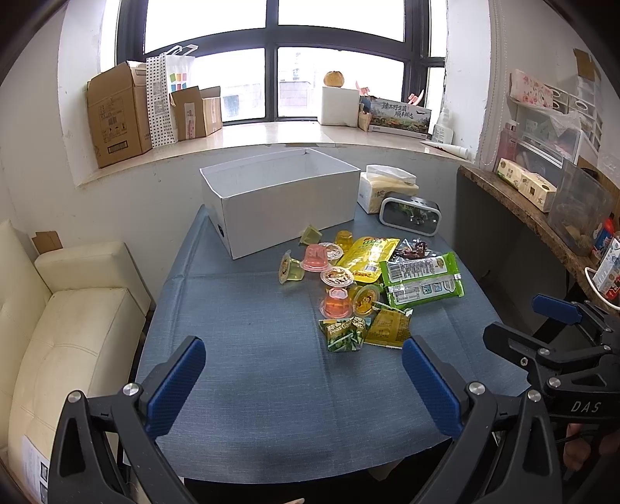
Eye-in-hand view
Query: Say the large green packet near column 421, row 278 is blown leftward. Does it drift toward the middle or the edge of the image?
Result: The middle
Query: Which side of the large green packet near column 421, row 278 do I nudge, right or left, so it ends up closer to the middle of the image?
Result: Right
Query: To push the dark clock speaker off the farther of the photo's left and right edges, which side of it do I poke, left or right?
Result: Right
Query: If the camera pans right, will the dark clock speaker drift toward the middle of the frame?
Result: Yes
